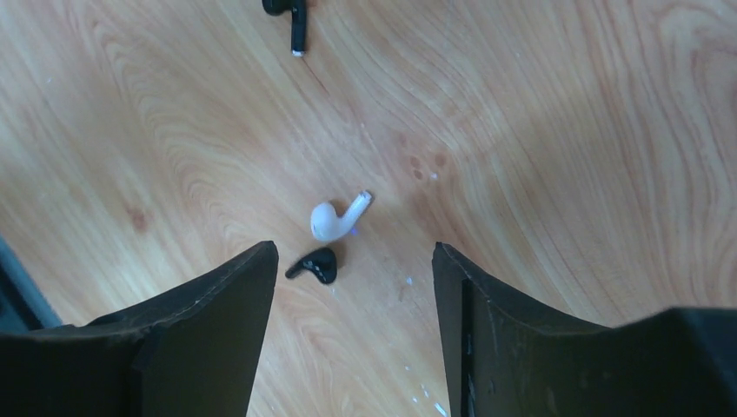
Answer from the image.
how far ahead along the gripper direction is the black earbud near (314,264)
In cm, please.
~1.1 centimeters

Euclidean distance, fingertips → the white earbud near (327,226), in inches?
~1.1 inches

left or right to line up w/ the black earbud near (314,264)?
Left

